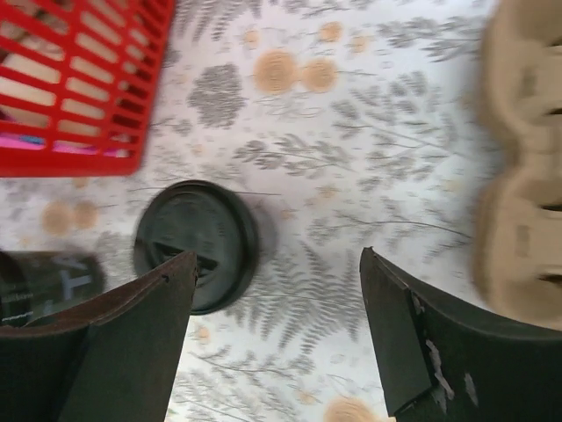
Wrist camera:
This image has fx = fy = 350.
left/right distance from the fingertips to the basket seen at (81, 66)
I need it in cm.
Left by 14.4 cm
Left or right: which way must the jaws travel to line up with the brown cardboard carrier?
Right
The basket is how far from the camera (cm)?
About 24.6 cm
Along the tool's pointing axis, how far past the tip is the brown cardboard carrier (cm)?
About 3.7 cm
